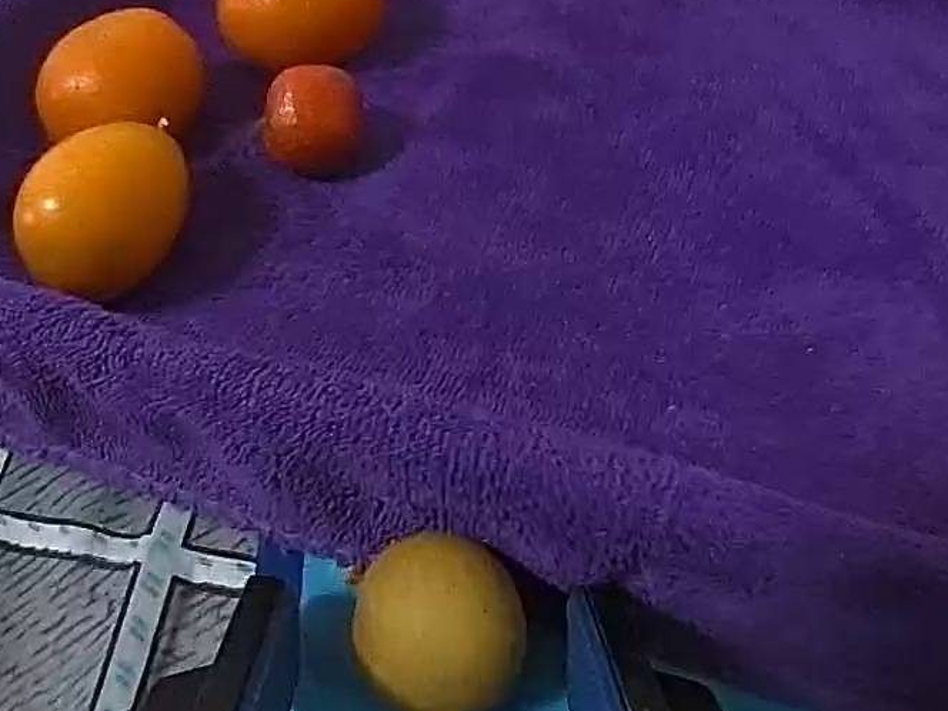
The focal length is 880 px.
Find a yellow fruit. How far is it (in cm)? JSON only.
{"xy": [437, 643], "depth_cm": 10.7}
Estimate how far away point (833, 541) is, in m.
0.092
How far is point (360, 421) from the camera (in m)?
0.108
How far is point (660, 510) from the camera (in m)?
0.098
